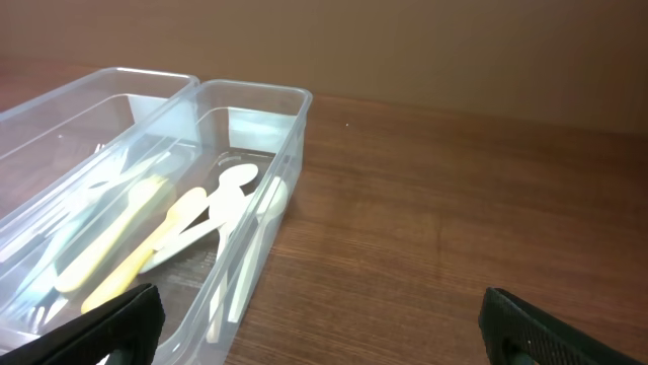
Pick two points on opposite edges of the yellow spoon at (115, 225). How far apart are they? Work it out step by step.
Actual span ≈ 15.7 cm
Opposite edges: (61, 291), (157, 175)
Apparent span = √((157 - 61)² + (291 - 175)²) = 151 px
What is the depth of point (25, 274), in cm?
27.8
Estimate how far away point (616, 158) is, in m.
0.485
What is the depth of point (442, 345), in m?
0.251
